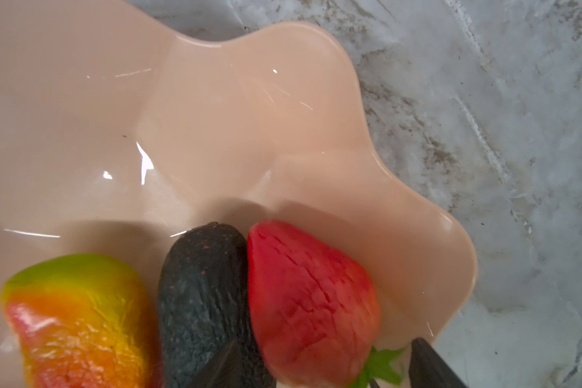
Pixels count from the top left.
**Question:** To set a cup down as far from the fruit bowl at (140,132) as possible, which side of the image should it go on, right or left?
**Answer:** right

**Question:** To set a sponge in the same half of the image as the part of the fruit bowl at (140,132), should the robot put it in the left or right half?
**Answer:** left

